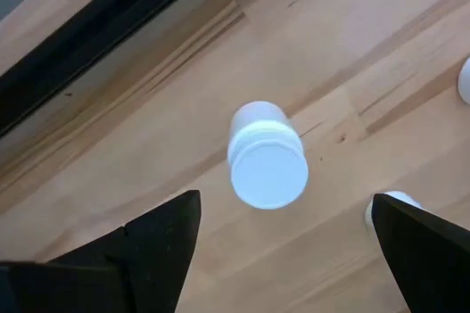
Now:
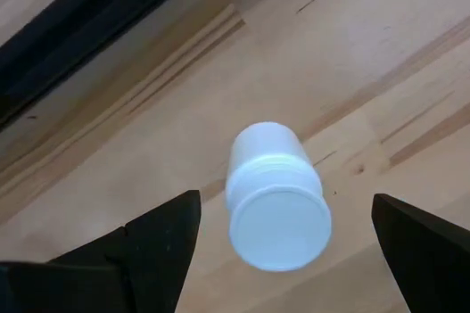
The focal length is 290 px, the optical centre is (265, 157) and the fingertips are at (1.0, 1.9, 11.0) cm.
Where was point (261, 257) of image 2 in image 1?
[256, 196]
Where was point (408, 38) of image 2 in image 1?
[379, 28]
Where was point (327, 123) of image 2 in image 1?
[312, 100]
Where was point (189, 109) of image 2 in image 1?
[196, 90]
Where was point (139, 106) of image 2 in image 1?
[154, 88]
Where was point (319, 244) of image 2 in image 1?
[298, 188]
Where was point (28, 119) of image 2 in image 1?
[64, 96]
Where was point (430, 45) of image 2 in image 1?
[397, 33]
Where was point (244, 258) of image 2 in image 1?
[243, 198]
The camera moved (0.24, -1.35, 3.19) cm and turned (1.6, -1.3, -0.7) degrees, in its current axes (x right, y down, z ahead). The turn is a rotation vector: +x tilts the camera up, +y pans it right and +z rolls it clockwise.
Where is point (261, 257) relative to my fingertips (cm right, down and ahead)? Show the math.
In image 1: (256, 196)
Lens distortion: small
Without the rotation = (256, 196) rotated by (-1.6, 1.3, 0.7) degrees = (262, 204)
Shift in y = 204 − 257 = -53 px
Pixels from centre = 204 − 157 = 47 px
Depth = (focal length × move down − pixels from centre × move ahead) / shift = (290 × (-1.35) − 47 × 3.19) / (-53) = (-391.5 − 149.93) / (-53) = -541.43 / (-53) = 10.2 cm
Right of the camera = (x − centre x) × depth / focal length = (261 − 265) × 10.2 / 290 = -0.1 cm
Down from the camera = (y − centre y) × depth / focal length = (257 − 157) × 10.2 / 290 = 3.5 cm
From the fingertips = (right, down, depth) − fingertips = (-0.1, 3.5, 10.2) − (1.0, 1.9, 11.0) = (-1.1, 1.6, -0.8) cm
Between the fingers? maybe
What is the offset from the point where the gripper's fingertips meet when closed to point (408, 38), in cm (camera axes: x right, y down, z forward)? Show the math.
In image 1: (379, 28)
Lens distortion: small
Without the rotation = (379, 28) rotated by (-1.6, 1.3, 0.7) degrees = (387, 38)
Shift in x = 387 − 408 = -21 px
Pixels from centre = 387 − 265 = 122 px
Depth = (focal length × move right − pixels from centre × move ahead) / shift = (290 × 0.24 − 122 × 3.19) / (-21) = (69.6 − 389.18) / (-21) = -319.58 / (-21) = 15.2 cm
Right of the camera = (x − centre x) × depth / focal length = (408 − 265) × 15.2 / 290 = 7.5 cm
Down from the camera = (y − centre y) × depth / focal length = (38 − 157) × 15.2 / 290 = -6.2 cm
From the fingertips = (right, down, depth) − fingertips = (7.5, -6.2, 15.2) − (1.0, 1.9, 11.0) = (6.5, -8.1, 4.2) cm
Between the fingers? no
